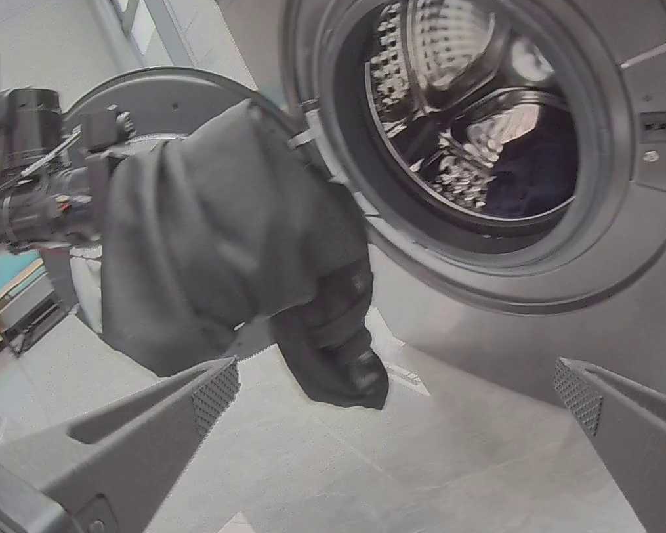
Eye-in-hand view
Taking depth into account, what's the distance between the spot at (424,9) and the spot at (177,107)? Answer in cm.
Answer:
43.5 cm.
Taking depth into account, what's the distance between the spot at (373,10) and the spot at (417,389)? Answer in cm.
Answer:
62.9 cm.
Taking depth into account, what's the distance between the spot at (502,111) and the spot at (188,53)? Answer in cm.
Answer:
267.3 cm.
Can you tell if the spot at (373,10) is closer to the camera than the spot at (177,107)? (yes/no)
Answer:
Yes.
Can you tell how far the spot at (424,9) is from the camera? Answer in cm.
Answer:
46.1 cm.
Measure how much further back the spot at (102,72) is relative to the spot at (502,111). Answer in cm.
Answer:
245.5 cm.
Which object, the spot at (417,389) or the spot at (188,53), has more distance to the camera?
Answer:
The spot at (188,53).
